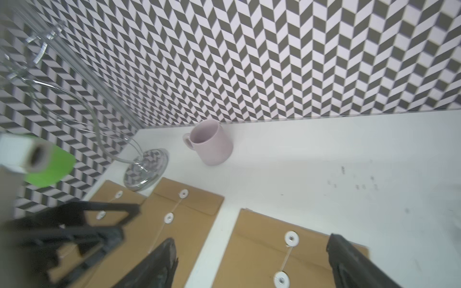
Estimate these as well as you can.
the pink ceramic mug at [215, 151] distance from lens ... 43.5 centimeters
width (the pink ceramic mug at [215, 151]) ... 8.9 centimeters
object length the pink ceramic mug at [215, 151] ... 12.8 centimeters
